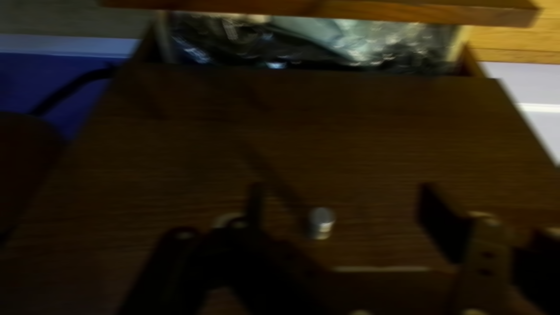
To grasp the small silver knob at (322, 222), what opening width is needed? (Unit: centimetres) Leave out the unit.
1.2
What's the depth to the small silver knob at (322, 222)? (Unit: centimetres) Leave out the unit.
17.4
